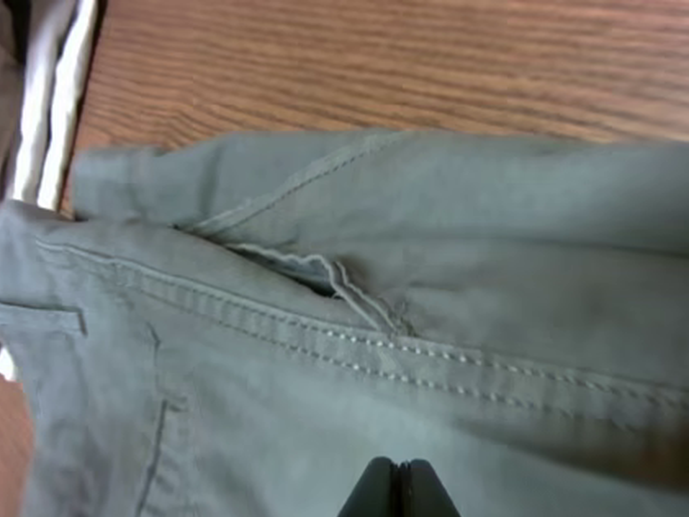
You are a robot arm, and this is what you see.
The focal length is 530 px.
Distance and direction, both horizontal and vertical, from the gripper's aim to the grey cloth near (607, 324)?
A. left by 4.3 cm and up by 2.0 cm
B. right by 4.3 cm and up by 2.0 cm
B
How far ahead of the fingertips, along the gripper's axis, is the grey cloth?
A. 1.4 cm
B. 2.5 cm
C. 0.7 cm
B
